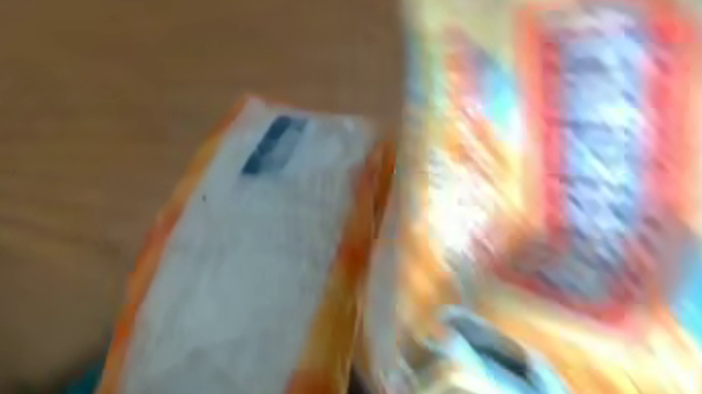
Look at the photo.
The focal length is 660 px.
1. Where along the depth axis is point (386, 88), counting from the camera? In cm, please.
24.5
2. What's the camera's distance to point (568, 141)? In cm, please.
18.8
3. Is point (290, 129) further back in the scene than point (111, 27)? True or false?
False
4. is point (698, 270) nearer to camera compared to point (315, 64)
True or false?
True
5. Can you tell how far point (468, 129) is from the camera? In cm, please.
20.7
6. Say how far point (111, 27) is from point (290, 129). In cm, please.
23.0
